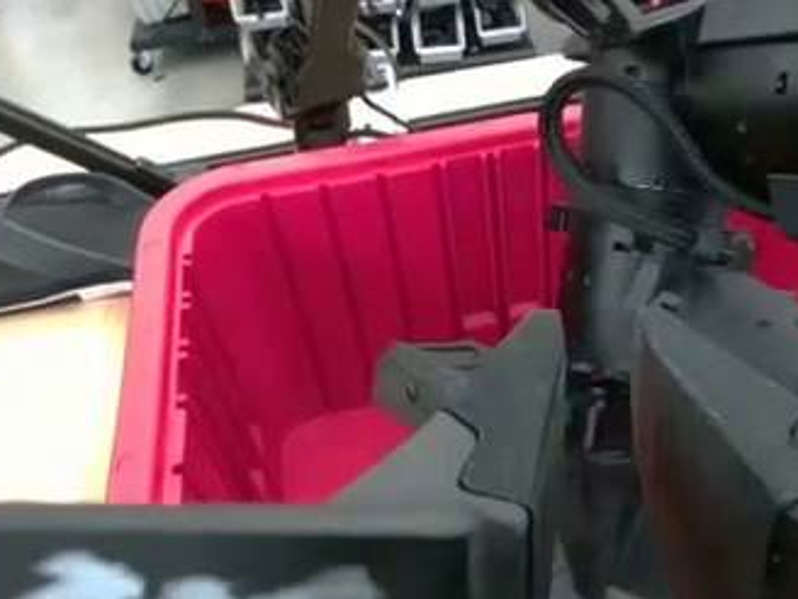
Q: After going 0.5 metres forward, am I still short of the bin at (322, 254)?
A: no
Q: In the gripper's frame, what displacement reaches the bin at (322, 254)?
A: 12.6 centimetres left / 13.4 centimetres down / 33.3 centimetres forward
